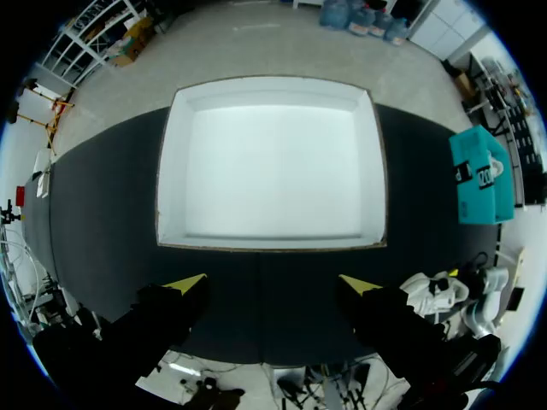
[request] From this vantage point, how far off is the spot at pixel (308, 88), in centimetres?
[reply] 28.4 cm
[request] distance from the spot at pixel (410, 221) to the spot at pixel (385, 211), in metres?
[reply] 0.184 m
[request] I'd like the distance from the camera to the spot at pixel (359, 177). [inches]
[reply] 13.7 in
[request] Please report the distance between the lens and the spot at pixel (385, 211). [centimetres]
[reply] 25.3 cm
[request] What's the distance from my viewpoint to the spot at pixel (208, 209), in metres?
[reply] 0.348 m
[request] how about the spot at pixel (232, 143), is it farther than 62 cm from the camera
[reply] No
